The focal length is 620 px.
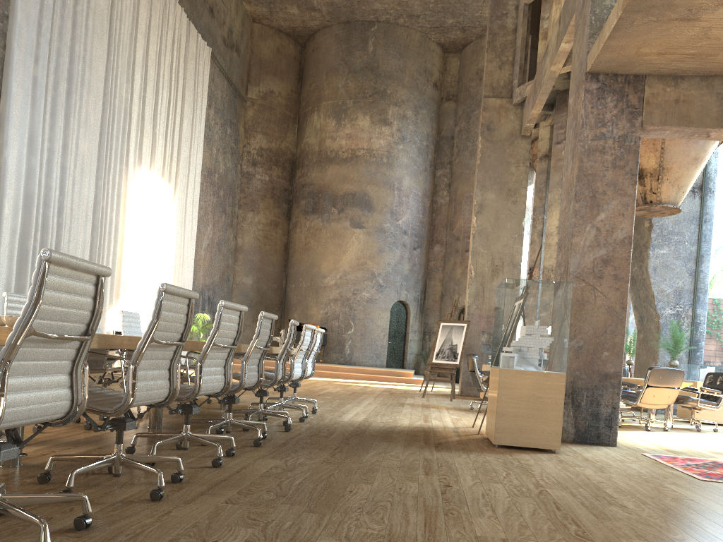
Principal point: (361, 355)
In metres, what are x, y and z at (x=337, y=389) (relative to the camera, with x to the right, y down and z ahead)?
(-0.48, 0.69, 12.29)

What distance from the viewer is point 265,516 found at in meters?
2.79

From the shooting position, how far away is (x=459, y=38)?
20854mm

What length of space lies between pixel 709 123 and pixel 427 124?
15.8 meters

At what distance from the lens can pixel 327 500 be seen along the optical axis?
3.17 m

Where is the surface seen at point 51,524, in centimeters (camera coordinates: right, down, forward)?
(-122, 67, 245)

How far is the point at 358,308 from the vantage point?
20.2 m

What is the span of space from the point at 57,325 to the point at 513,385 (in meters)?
4.24

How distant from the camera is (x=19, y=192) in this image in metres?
9.51

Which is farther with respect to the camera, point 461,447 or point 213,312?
point 213,312

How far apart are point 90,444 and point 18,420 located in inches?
89.7

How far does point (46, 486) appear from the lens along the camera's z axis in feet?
9.91

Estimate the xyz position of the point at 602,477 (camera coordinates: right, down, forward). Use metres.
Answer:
(1.75, 0.89, 4.50)

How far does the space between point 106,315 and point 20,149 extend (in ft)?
12.4

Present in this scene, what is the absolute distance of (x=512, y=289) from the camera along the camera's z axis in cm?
5276

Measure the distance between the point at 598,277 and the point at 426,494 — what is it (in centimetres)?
394

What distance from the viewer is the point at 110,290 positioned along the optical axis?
1251 cm

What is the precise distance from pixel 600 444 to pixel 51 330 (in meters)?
5.64

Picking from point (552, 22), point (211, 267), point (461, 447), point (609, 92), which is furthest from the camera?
point (211, 267)

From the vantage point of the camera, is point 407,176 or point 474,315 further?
point 407,176

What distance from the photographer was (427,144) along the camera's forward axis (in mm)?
21154

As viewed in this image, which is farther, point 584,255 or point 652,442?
point 652,442

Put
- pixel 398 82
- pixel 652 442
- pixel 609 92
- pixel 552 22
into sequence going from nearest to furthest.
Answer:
pixel 609 92
pixel 652 442
pixel 552 22
pixel 398 82
